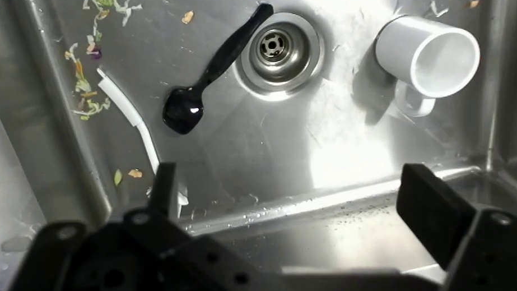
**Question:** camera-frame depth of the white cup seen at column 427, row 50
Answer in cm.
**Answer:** approximately 52.7 cm

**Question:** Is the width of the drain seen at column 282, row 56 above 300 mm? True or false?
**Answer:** false

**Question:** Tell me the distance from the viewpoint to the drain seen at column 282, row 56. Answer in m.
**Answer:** approximately 0.591 m

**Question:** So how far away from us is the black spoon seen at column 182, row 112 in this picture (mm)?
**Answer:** approximately 563 mm

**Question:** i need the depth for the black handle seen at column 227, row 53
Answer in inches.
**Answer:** approximately 22.4 in

